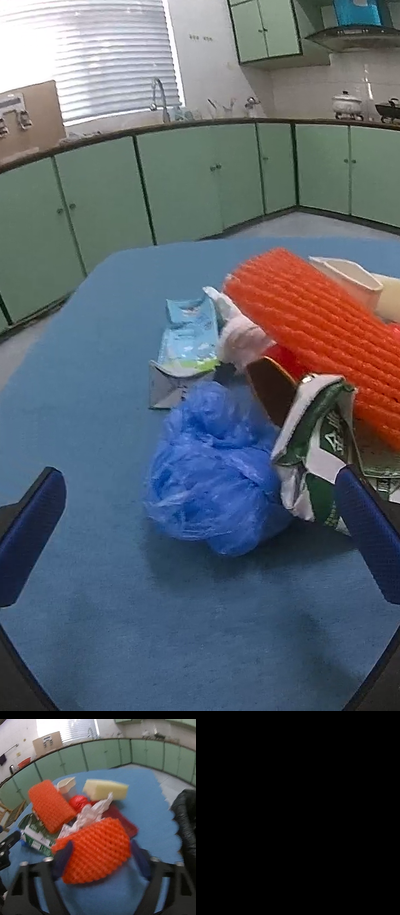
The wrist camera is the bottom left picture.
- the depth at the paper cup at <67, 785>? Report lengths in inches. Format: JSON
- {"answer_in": 7.4}
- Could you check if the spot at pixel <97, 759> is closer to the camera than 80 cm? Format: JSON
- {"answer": false}
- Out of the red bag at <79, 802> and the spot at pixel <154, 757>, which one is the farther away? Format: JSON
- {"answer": "spot at pixel <154, 757>"}
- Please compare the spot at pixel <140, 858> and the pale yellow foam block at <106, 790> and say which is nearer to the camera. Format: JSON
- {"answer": "spot at pixel <140, 858>"}
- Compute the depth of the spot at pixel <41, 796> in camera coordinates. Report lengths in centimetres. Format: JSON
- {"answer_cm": 16.3}
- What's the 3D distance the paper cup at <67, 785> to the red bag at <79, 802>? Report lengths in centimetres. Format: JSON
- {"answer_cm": 4.7}
